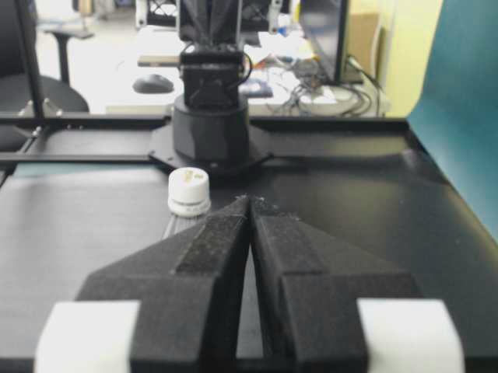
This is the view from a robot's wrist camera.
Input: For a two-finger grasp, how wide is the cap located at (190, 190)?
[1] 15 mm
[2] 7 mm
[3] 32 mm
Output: 3
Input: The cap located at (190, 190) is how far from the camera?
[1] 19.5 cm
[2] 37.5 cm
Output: 2
